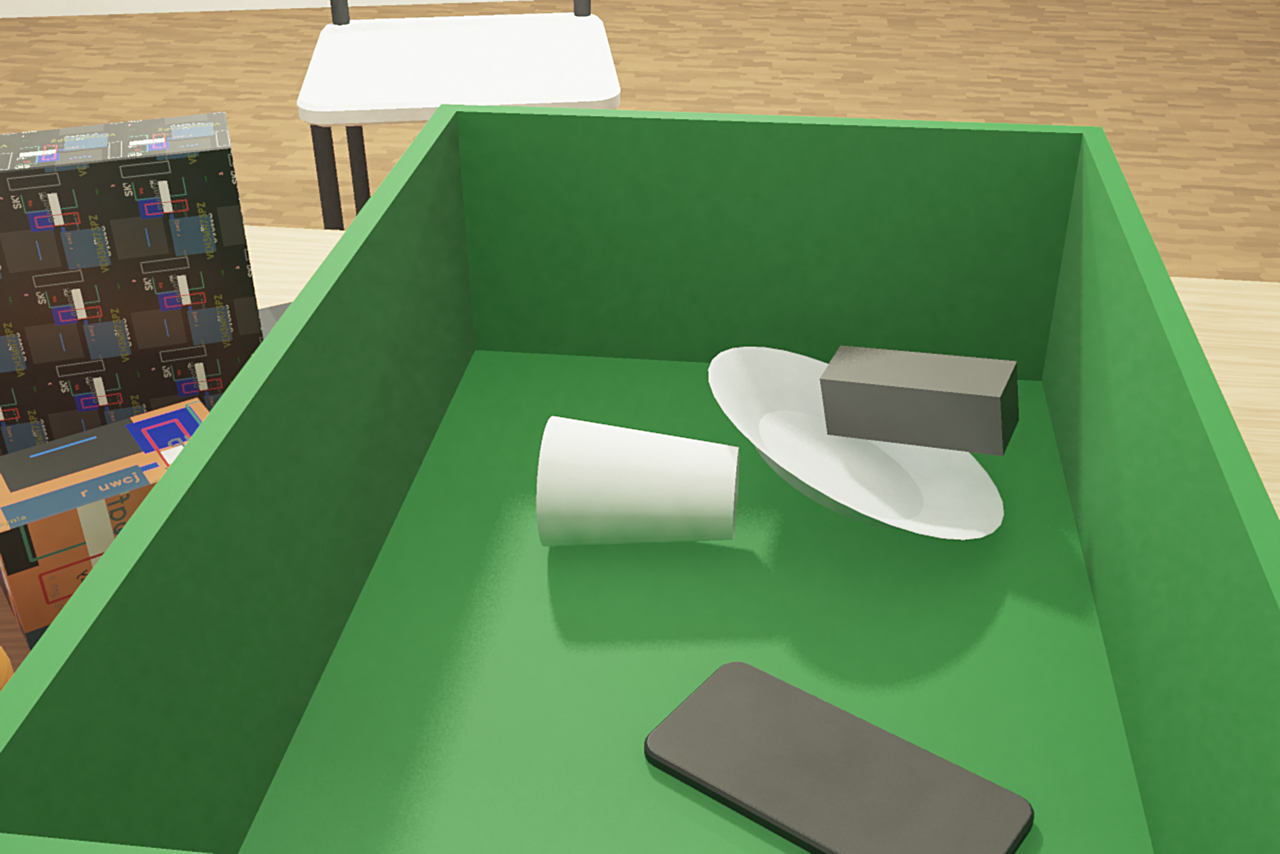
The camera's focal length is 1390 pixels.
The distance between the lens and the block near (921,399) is 76cm.
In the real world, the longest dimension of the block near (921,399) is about 11cm.
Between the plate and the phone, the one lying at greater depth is the plate.
